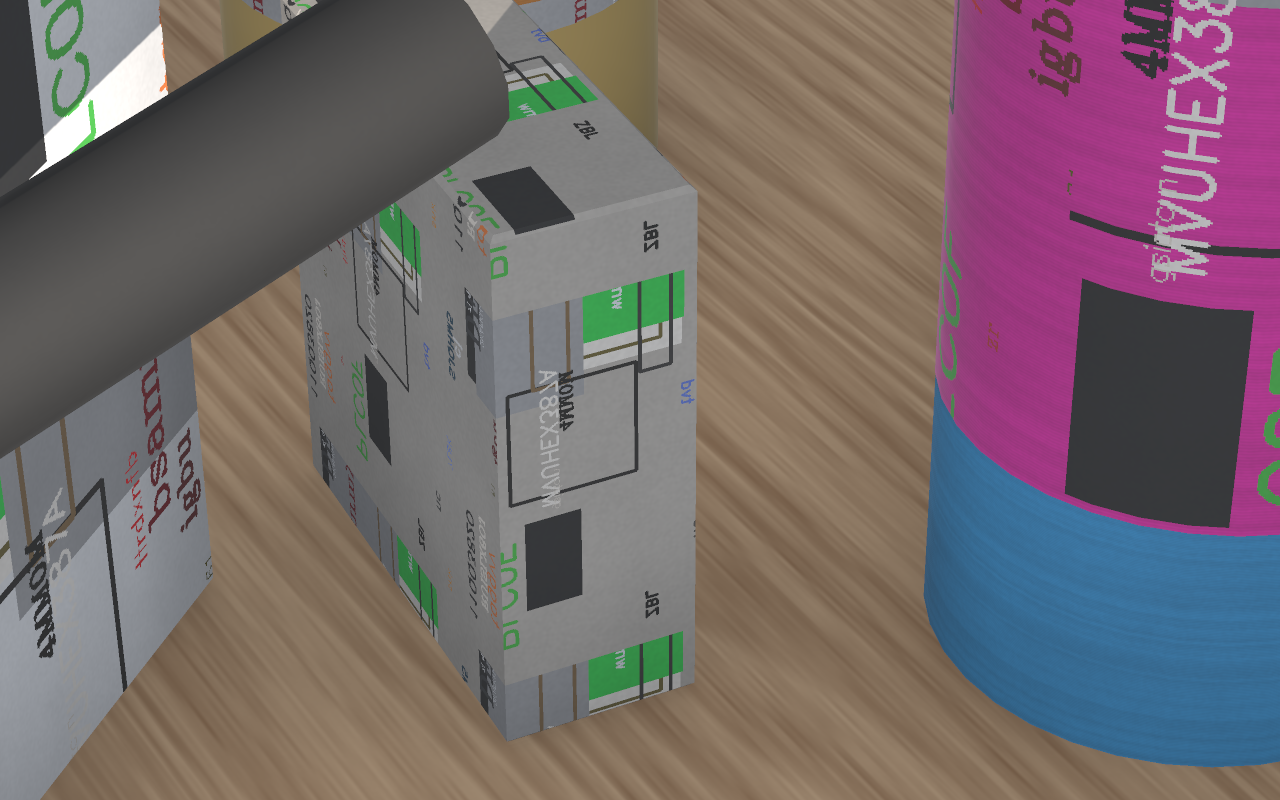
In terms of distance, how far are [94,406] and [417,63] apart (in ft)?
0.41

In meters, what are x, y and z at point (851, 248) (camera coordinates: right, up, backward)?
(0.036, 0.026, -0.591)

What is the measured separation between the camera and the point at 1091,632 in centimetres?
47.3

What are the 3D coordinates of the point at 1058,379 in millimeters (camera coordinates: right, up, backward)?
(55, 3, -455)

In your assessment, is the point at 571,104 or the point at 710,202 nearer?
the point at 571,104

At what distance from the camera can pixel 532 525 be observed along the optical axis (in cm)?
46.6

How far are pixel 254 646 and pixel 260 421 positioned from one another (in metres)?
0.06

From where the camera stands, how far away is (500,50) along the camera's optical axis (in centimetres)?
47.8

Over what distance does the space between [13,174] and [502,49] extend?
0.08 m

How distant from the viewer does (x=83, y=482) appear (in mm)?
468

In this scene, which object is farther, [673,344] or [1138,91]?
[673,344]

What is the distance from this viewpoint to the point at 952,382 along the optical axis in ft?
1.57

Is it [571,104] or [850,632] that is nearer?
[571,104]

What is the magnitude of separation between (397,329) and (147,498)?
0.04 m

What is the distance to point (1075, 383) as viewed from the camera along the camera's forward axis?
0.45 m

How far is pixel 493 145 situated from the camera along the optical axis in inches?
17.97

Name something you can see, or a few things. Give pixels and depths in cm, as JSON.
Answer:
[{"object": "box", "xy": [524, 396], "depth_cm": 45.3}]

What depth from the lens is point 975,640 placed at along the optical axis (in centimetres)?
49.1
